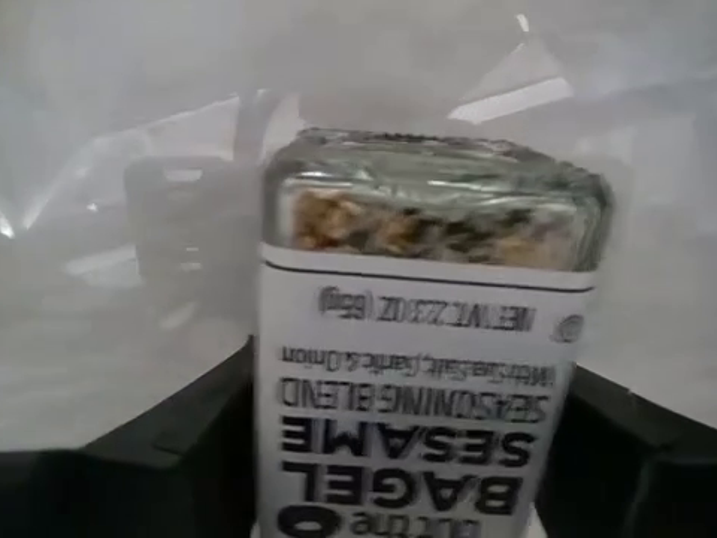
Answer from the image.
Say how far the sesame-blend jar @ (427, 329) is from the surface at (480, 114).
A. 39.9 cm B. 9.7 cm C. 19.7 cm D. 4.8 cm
D. 4.8 cm

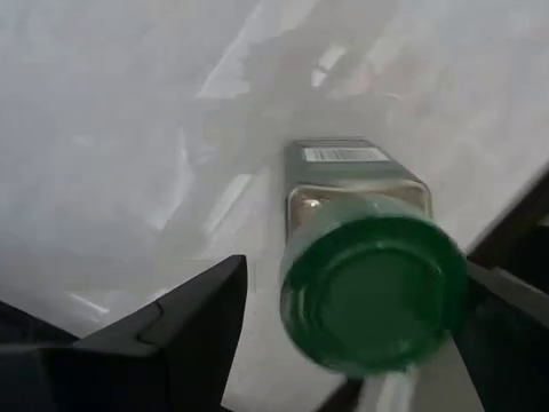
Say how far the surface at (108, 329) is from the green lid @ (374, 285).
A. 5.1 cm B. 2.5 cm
A. 5.1 cm

